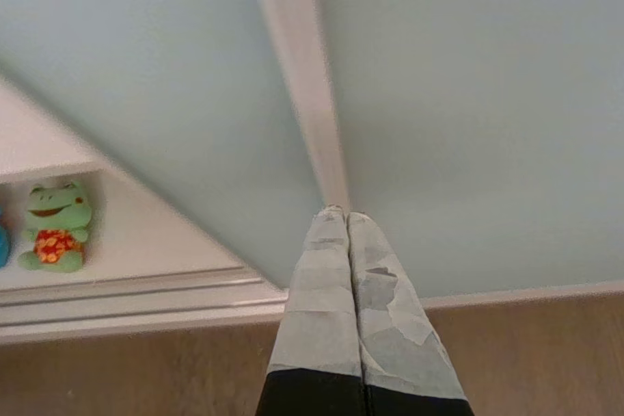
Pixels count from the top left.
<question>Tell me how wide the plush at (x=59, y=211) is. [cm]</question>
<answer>11.9 cm</answer>
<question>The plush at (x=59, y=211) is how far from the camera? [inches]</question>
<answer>34.4 in</answer>
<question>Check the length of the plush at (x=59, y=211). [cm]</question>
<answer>17.3 cm</answer>
